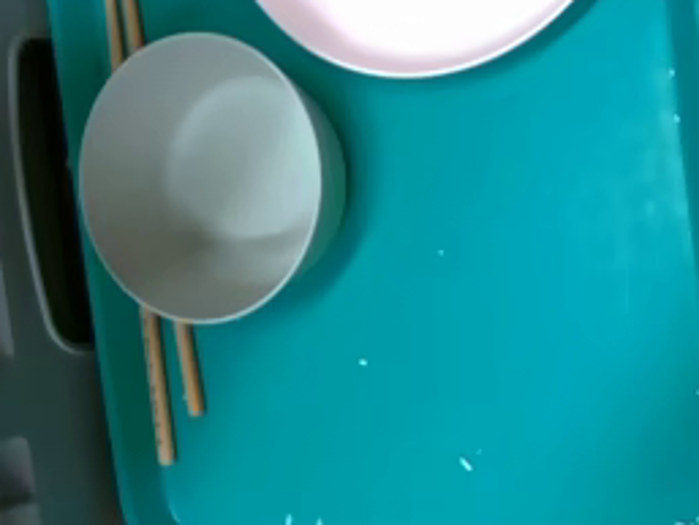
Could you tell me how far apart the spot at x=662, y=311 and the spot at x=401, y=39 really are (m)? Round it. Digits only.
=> 0.16
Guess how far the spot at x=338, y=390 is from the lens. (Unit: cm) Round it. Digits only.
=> 41
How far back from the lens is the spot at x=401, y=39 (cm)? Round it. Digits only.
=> 38
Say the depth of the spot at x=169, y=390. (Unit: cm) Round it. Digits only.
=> 45
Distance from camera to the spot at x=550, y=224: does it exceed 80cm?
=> No
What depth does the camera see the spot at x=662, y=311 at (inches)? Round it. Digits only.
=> 13
